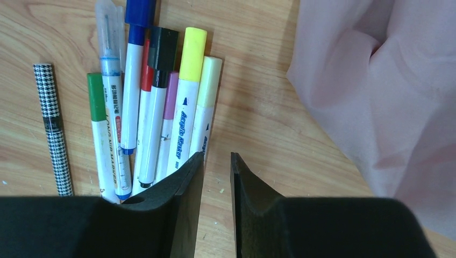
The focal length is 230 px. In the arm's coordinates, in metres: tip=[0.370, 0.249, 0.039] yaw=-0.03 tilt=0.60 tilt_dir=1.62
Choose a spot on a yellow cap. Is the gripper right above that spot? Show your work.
Yellow cap: at (193, 47)
Going straight down, the gripper lands at: (218, 148)
Offset right in the picture ≈ -0.013 m
Offset up in the picture ≈ 0.068 m
Picture right, in the arm's axes = (cos(yaw), sin(yaw)) = (cos(-0.03), sin(-0.03)) = (1.000, -0.030)
Picture up, in the arm's axes = (-sin(yaw), cos(yaw)) = (0.030, 1.000)
Move = offset right * picture right + offset up * picture up = -0.013 * (1.000, -0.030) + 0.068 * (0.030, 1.000) = (-0.011, 0.068) m
New position = tip + move = (0.370, 0.249) + (-0.011, 0.068) = (0.359, 0.317) m
Length of the move = sqrt((-0.011)^2 + 0.068^2) = 0.069 m
Lined up (within 0.02 m)? 0.069 >= 0.02, so no
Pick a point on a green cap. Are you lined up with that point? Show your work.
Green cap: at (94, 77)
Going straight down, the gripper lands at: (218, 148)
Offset right in the picture ≈ -0.078 m
Offset up in the picture ≈ 0.050 m
Picture right, in the arm's axes = (cos(yaw), sin(yaw)) = (cos(-0.03), sin(-0.03)) = (1.000, -0.030)
Picture up, in the arm's axes = (-sin(yaw), cos(yaw)) = (0.030, 1.000)
Move = offset right * picture right + offset up * picture up = -0.078 * (1.000, -0.030) + 0.050 * (0.030, 1.000) = (-0.076, 0.052) m
New position = tip + move = (0.370, 0.249) + (-0.076, 0.052) = (0.294, 0.301) m
Length of the move = sqrt((-0.076)^2 + 0.052^2) = 0.092 m
Lined up (within 0.02 m)? 0.092 >= 0.02, so no
